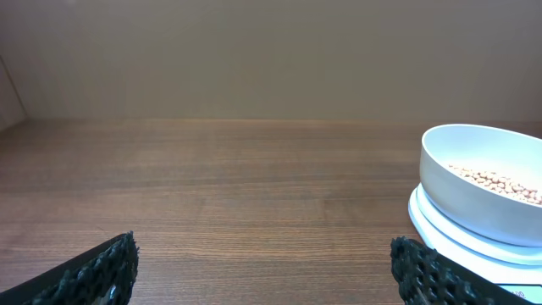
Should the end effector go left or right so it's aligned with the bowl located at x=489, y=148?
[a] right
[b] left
[a]
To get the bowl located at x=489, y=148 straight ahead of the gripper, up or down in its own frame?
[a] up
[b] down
[b]
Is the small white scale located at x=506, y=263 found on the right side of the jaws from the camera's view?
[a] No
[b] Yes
[b]
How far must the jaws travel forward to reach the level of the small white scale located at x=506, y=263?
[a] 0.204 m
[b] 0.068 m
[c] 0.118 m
[c]
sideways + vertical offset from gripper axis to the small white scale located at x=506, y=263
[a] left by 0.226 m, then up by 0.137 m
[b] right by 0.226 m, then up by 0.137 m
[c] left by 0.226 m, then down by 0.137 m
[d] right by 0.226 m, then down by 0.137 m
[d]
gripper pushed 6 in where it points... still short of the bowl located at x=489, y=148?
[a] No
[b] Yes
[b]
